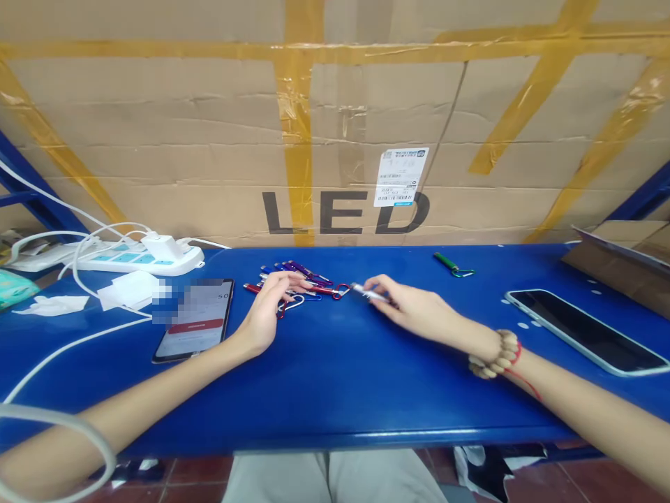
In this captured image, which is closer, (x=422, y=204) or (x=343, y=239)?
(x=422, y=204)

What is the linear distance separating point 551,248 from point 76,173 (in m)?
0.972

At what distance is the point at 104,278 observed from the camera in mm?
380

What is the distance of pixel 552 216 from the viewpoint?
50.8 centimetres

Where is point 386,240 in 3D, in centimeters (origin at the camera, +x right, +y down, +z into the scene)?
(11.5, -3.4, 51.0)

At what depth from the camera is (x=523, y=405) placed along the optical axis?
0.739 ft

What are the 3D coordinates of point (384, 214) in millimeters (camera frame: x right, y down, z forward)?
(101, -102, 463)

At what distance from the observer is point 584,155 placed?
1.355 feet

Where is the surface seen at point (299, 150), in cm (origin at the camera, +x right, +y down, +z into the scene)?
(-5.9, -21.9, 35.5)

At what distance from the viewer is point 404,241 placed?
1.688 ft

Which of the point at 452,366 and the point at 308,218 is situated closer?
the point at 452,366

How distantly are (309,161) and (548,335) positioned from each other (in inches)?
18.68

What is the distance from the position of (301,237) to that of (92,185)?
1.306ft

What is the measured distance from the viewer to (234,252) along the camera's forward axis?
1.603ft

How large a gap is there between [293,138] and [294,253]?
297mm

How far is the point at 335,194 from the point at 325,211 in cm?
5.1

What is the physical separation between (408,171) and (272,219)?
0.921 feet

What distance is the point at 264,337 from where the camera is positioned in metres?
0.215

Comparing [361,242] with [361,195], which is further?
[361,242]

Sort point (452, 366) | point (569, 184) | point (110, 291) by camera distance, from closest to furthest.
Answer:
point (452, 366), point (110, 291), point (569, 184)

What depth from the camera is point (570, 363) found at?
28.4 centimetres

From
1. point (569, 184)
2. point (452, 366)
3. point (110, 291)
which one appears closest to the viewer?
point (452, 366)

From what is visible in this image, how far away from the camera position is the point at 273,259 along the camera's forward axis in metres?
0.507
